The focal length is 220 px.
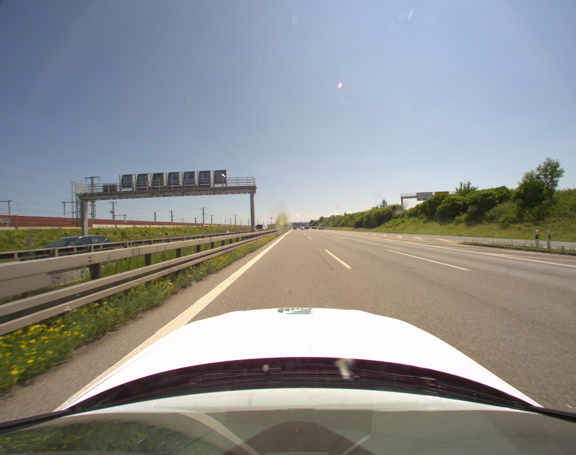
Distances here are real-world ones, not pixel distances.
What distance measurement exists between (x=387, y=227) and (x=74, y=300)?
5690cm

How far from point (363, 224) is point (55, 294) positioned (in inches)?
2892

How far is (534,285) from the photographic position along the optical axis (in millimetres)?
5086

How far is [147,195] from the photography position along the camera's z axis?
25.0m

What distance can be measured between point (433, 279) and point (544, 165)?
32.8 meters

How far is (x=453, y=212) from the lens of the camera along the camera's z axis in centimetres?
3641

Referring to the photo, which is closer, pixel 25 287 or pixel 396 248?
pixel 25 287

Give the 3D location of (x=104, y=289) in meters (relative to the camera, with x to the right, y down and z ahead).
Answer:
(-3.03, 1.01, 3.48)

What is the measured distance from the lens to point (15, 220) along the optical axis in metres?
28.3

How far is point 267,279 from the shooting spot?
20.3ft

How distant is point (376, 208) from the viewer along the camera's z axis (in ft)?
220

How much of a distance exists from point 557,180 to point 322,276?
35223 mm

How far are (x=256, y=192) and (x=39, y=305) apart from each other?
22585 mm

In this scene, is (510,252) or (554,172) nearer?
(510,252)

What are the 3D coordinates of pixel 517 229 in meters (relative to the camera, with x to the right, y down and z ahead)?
(25.68, 0.34, 24.60)

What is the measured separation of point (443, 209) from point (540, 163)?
45.6 ft

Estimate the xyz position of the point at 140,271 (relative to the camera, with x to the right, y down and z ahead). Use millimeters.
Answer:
(-3055, 909, 4349)

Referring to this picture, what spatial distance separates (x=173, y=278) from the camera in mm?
5074

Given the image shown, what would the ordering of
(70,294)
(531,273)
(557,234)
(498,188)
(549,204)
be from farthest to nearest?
(498,188)
(549,204)
(557,234)
(531,273)
(70,294)

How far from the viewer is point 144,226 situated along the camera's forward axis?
170ft

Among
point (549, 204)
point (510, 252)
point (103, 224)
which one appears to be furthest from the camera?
point (103, 224)

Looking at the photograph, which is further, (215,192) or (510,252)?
(215,192)

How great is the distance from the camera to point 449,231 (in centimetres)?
3241
